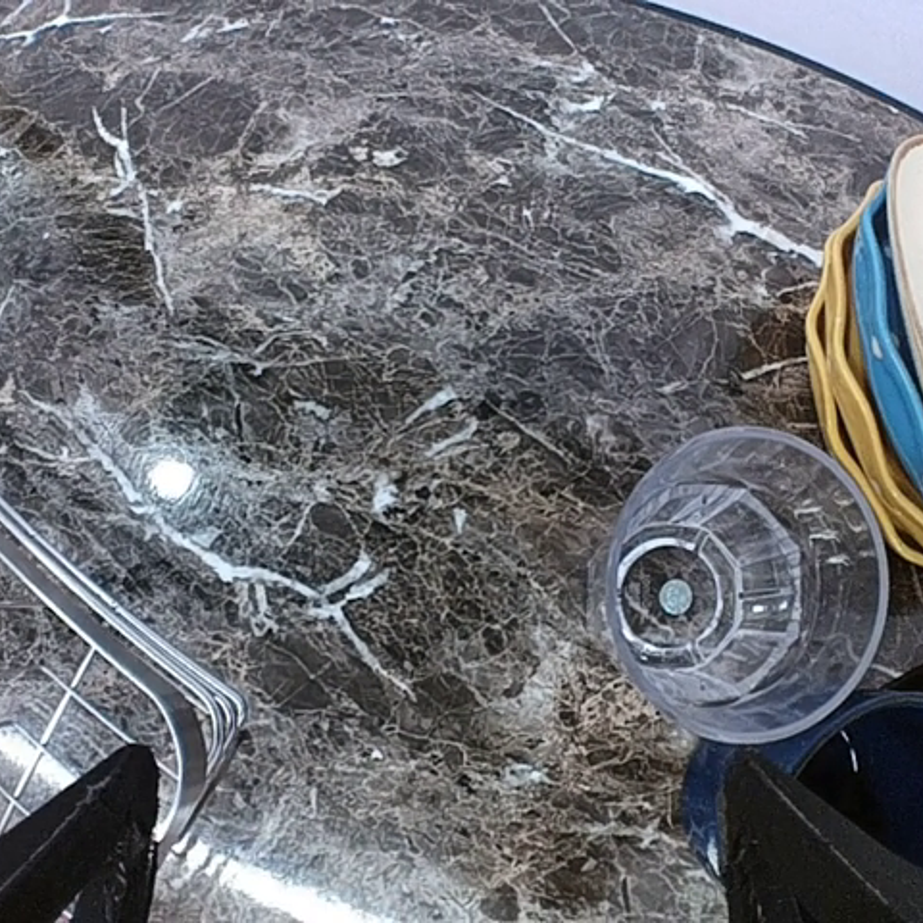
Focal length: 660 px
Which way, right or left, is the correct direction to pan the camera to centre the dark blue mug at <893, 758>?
Right.
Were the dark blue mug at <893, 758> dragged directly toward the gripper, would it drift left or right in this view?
Left.
